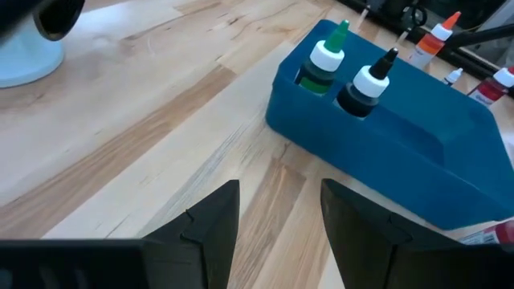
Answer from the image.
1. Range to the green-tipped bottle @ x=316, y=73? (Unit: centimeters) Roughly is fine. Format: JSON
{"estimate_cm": 23}
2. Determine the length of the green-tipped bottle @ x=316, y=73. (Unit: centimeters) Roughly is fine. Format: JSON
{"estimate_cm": 6}
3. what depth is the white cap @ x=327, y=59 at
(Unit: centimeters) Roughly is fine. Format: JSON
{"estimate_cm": 22}
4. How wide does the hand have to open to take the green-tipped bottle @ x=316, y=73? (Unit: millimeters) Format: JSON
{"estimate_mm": 26}
